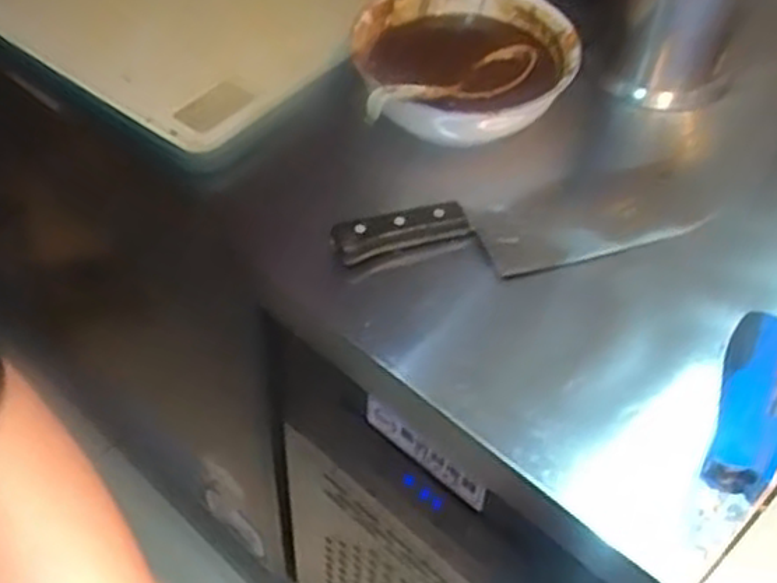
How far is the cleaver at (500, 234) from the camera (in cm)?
69.0
